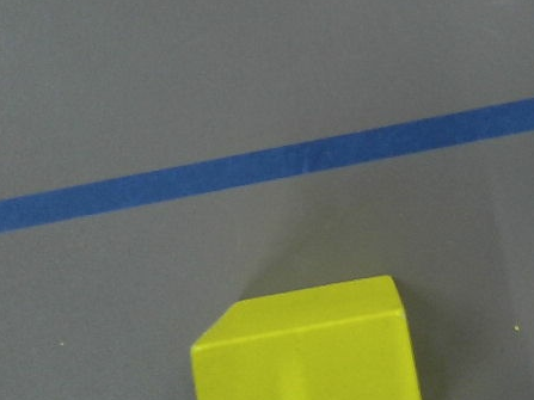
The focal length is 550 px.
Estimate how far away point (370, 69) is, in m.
0.19
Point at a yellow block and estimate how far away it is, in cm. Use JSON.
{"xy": [310, 361], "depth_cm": 13.3}
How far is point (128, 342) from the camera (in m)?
0.19
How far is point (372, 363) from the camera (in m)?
0.13
